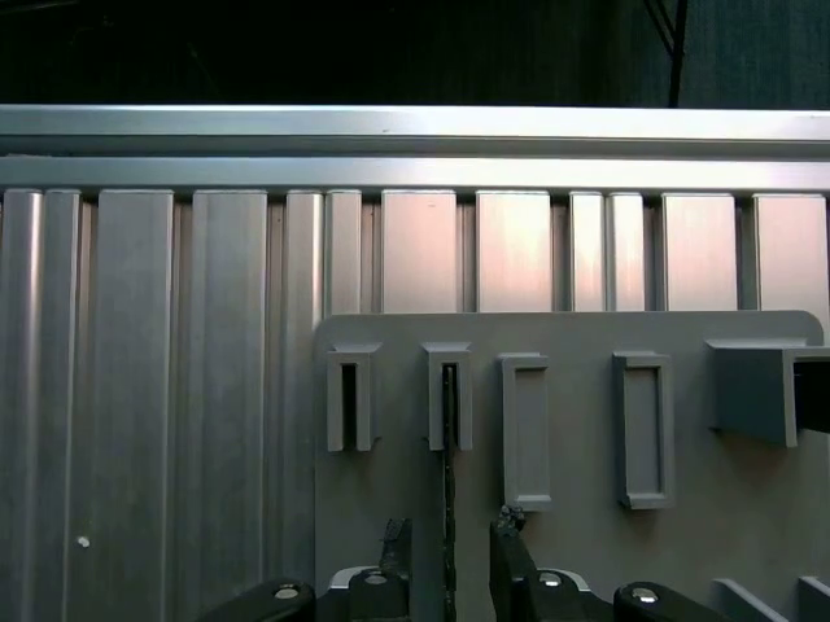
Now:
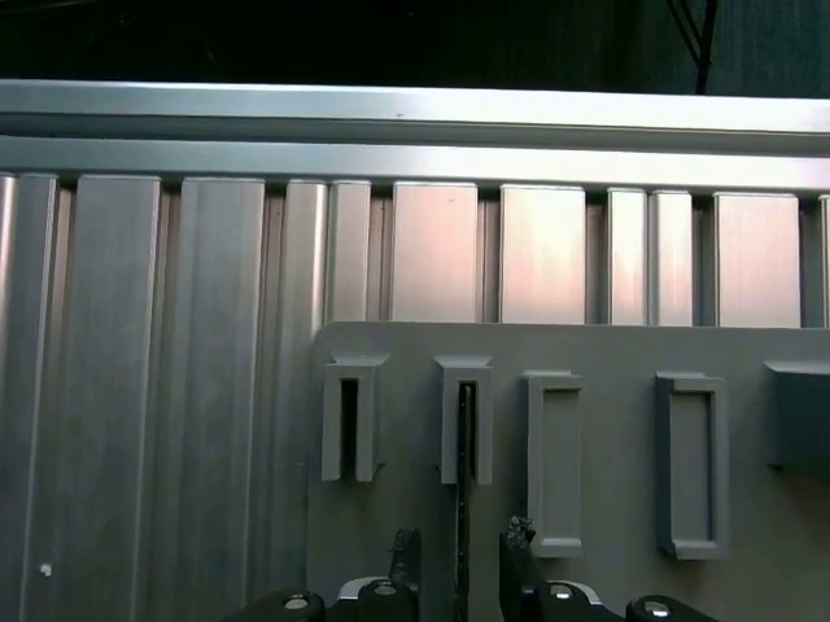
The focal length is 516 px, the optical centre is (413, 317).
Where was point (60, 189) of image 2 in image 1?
[82, 203]
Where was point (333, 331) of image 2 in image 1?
[332, 323]
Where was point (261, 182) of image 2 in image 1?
[263, 193]
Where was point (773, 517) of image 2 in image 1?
[714, 472]
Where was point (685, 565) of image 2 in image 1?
[638, 514]
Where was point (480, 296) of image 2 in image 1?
[460, 289]
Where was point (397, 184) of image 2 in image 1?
[385, 192]
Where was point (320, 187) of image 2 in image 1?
[317, 196]
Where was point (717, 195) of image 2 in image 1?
[665, 195]
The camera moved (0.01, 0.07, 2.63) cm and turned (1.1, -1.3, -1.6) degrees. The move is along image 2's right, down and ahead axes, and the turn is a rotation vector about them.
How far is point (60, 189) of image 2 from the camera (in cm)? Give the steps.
In image 1: (82, 203)
Lens distortion: small
Without the rotation = (82, 203) rotated by (-1.1, 1.3, 1.6) degrees = (103, 206)
Disparity in x = 103 - 60 = 43 px
Pixels from centre = 103 - 413 = -310 px
Depth = (focal length * move right - pixels from centre * move ahead) / disparity = (516 * 0.01 - (-310) * 2.63) / 43 = (5.16 - (-815.3)) / 43 = 820.46 / 43 = 19.1 cm
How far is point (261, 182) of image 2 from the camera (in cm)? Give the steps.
In image 1: (263, 193)
Lens distortion: small
Without the rotation = (263, 193) rotated by (-1.1, 1.3, 1.6) degrees = (280, 200)
Disparity in x = 280 - 261 = 19 px
Pixels from centre = 280 - 413 = -133 px
Depth = (focal length * move right - pixels from centre * move ahead) / disparity = (516 * 0.01 - (-133) * 2.63) / 19 = (5.16 - (-349.79)) / 19 = 354.95 / 19 = 18.7 cm
